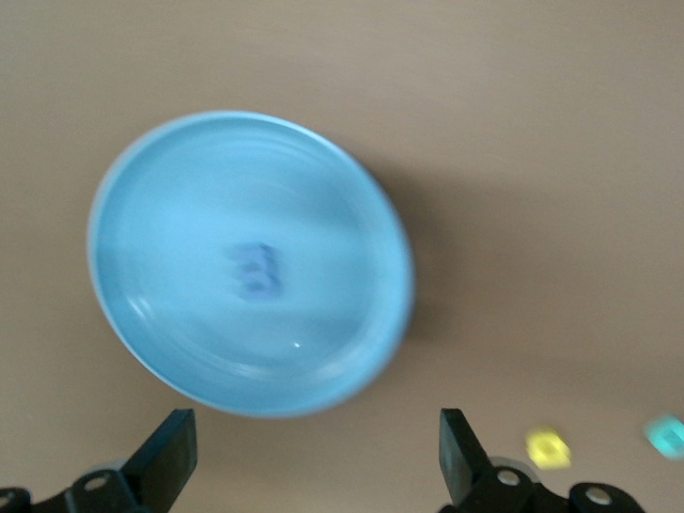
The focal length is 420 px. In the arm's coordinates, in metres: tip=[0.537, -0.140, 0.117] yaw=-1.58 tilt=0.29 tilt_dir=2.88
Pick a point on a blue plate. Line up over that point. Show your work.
Blue plate: at (191, 191)
Going straight down, the gripper lands at: (342, 293)
Gap right in the image ≈ -0.093 m
Gap up in the image ≈ 0.067 m
Image right, in the arm's axes = (cos(yaw), sin(yaw)) = (cos(-1.58), sin(-1.58)) = (-0.009, -1.000)
Image up, in the arm's axes = (-sin(yaw), cos(yaw)) = (1.000, -0.009)
Move = gap right × image right + gap up × image up = -0.093 × (-0.009, -1.000) + 0.067 × (1.000, -0.009) = (0.068, 0.092) m
Goal = tip + move = (0.537, -0.140) + (0.068, 0.092) = (0.605, -0.048) m
Distance to move = √(0.068² + 0.092²) = 0.114 m
Lined up before the move (within 0.02 m)? 0.114 ≥ 0.02, so no
